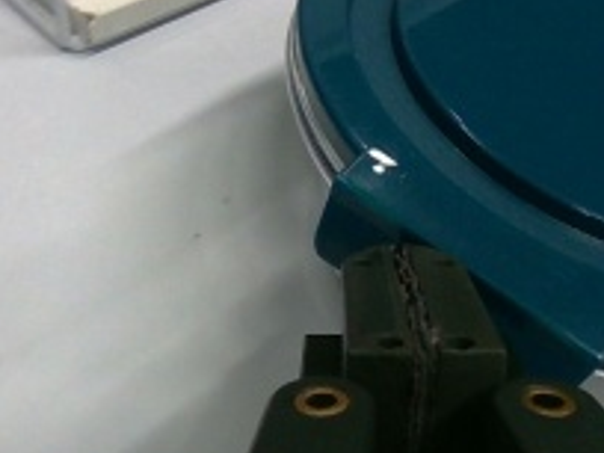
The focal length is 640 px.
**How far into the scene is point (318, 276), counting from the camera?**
0.173 meters

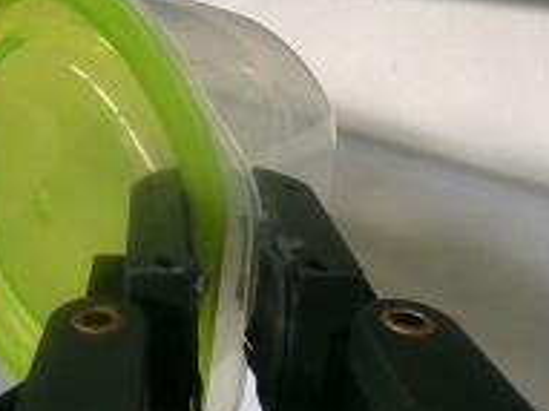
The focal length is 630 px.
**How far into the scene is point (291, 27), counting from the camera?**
0.334 meters

